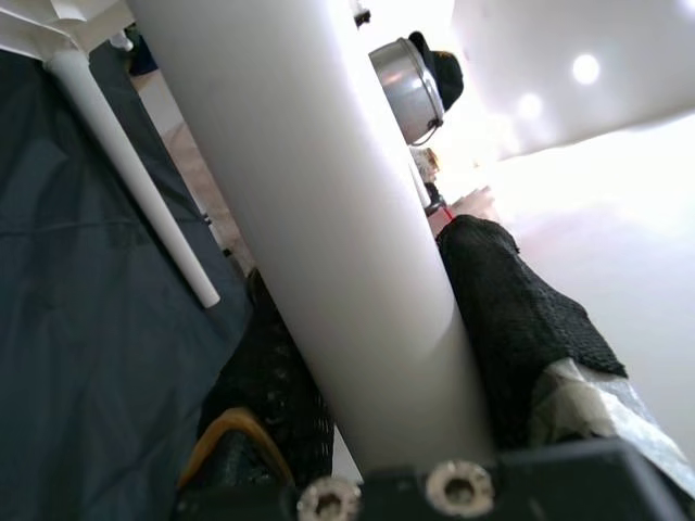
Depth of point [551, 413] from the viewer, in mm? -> around 64 mm
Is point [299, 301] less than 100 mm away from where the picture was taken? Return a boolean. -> true
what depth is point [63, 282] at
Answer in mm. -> around 366 mm
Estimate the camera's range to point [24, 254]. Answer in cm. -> around 34.5 cm
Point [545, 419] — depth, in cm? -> around 6.4 cm
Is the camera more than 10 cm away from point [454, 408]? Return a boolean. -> false
